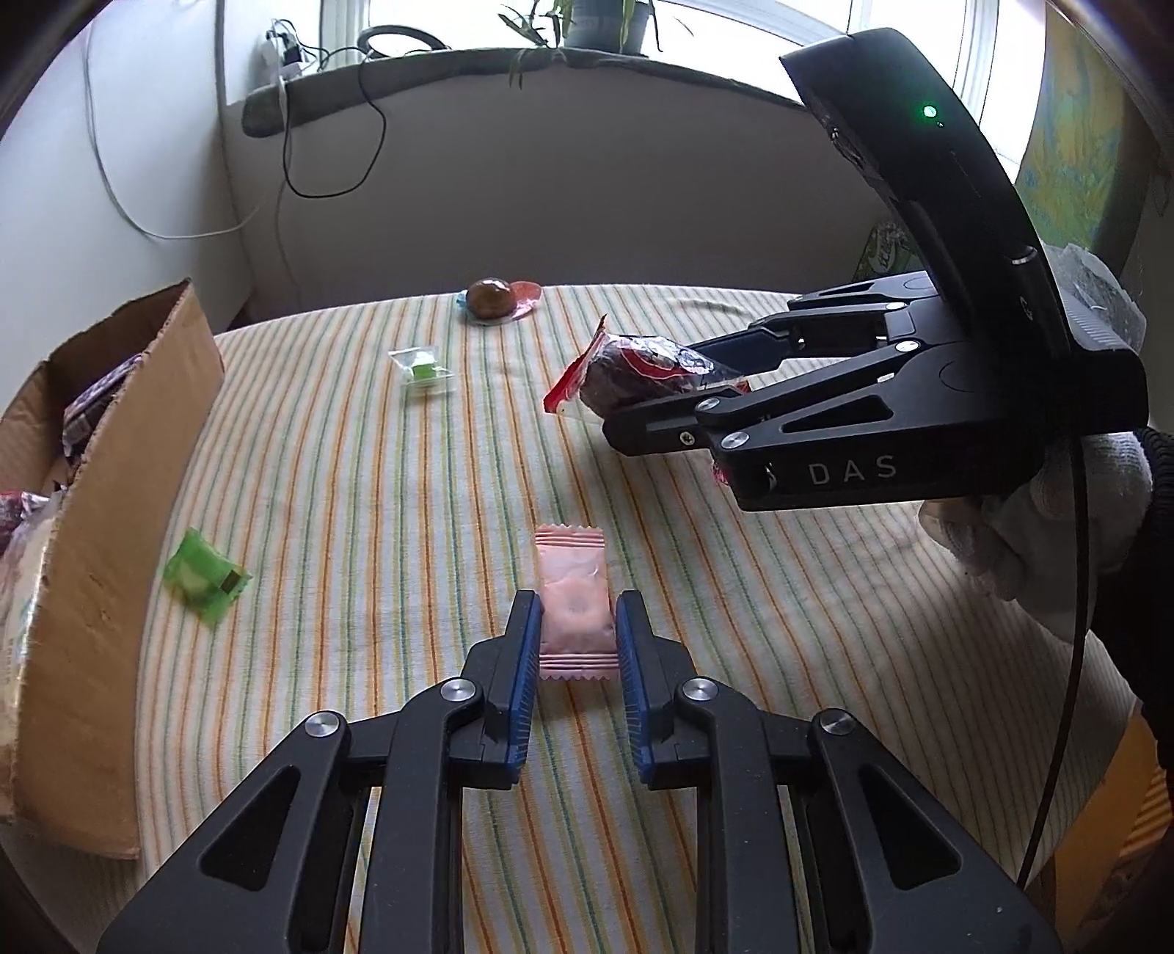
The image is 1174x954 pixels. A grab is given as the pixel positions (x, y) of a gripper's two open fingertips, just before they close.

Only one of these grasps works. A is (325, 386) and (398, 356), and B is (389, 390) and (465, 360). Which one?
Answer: B

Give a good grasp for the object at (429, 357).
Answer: [[410, 395], [451, 344]]

